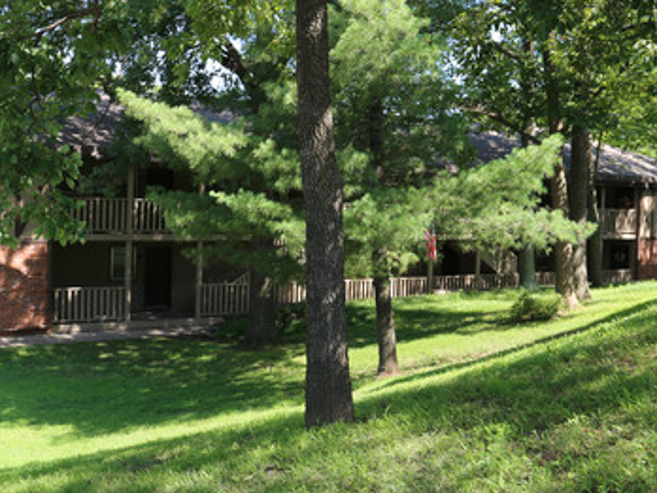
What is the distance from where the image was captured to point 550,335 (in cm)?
1596

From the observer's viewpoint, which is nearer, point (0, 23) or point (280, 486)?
point (280, 486)

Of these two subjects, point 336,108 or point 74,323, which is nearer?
point 336,108

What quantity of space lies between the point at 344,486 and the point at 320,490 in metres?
0.17

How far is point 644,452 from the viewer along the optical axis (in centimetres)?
474

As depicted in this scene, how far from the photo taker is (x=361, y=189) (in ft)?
42.9

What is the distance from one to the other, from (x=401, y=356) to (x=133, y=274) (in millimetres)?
11265

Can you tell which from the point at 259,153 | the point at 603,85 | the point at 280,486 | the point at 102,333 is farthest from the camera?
the point at 102,333

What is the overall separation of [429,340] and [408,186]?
17.5ft

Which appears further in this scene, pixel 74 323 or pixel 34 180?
pixel 74 323

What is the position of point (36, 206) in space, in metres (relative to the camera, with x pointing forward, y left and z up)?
(6.49, 2.55, 0.35)

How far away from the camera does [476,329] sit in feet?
62.7

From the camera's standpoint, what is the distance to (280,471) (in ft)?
19.2

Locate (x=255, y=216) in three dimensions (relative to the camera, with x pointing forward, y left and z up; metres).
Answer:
(12.89, 1.24, 0.51)

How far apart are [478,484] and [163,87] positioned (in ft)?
49.4

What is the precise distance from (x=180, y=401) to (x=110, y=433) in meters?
2.61

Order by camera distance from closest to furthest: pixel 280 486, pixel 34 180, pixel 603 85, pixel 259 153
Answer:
pixel 280 486 → pixel 34 180 → pixel 259 153 → pixel 603 85

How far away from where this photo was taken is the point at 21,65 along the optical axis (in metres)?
6.10

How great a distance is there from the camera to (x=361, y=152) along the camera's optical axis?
531 inches

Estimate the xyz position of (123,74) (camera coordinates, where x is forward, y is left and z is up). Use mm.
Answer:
(18280, 5005, 4198)

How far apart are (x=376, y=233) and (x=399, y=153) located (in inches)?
111

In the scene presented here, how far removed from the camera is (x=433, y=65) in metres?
13.4

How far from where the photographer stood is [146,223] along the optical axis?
72.9 feet
